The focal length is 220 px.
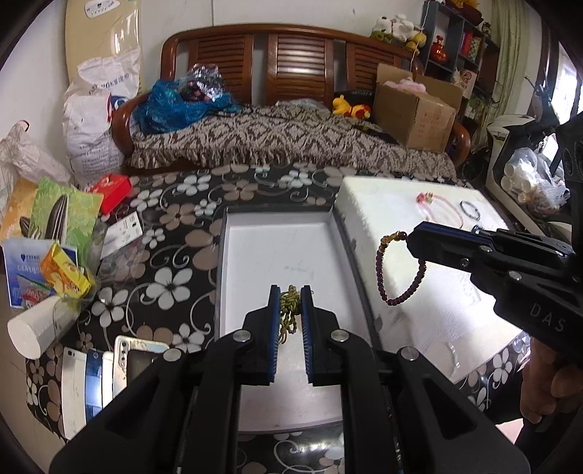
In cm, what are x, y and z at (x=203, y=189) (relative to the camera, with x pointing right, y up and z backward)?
(-16.9, 9.9, -41.7)

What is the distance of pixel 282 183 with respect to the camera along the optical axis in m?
0.442

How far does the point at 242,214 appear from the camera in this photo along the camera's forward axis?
0.338m

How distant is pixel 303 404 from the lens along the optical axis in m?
0.196

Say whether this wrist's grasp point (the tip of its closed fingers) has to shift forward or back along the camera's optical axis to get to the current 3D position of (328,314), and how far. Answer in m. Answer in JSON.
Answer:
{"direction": "back", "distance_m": 0.036}

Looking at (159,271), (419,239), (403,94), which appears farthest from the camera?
(403,94)

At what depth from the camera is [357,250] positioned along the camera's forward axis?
27.3cm

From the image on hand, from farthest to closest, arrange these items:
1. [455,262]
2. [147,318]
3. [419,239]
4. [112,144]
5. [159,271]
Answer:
[112,144] > [159,271] > [147,318] > [419,239] > [455,262]

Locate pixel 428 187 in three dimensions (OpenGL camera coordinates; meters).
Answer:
(0.237, 0.088, -0.318)

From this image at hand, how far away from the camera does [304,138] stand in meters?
0.822

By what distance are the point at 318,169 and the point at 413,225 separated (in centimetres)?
28.9

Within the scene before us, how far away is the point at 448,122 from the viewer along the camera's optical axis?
0.781 m

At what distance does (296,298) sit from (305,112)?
117.6 centimetres

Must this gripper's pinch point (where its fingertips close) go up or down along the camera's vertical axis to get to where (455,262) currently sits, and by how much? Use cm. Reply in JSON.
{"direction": "up", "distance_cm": 2.3}

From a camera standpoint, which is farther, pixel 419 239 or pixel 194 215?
pixel 194 215

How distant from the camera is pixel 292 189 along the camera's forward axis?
432 millimetres

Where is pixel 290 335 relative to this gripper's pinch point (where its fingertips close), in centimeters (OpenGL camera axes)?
(0.3, -7.8, -11.7)

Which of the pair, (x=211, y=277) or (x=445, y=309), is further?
(x=211, y=277)

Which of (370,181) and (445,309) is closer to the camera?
(445,309)

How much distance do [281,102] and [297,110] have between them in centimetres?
12.4

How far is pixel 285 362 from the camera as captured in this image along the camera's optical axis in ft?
0.743

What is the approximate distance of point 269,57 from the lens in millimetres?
971

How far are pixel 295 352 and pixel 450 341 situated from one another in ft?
0.556

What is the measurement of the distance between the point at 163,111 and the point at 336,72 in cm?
101.5

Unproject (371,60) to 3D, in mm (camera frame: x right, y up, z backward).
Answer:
(514, 1113, -989)

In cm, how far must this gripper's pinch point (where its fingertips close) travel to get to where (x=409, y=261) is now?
15.7

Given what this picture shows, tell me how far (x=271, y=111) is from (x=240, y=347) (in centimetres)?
121.8
